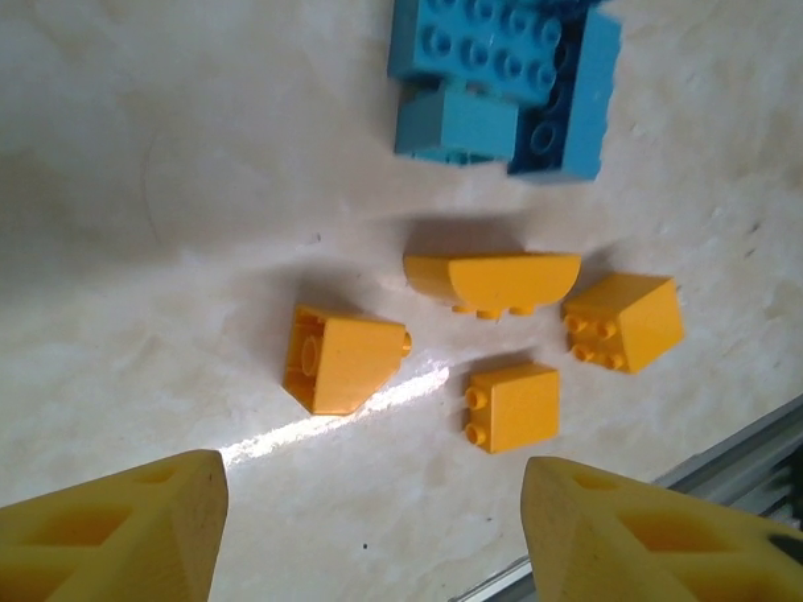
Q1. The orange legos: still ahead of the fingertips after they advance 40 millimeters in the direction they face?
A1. Yes.

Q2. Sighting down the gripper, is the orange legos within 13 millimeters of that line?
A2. No.

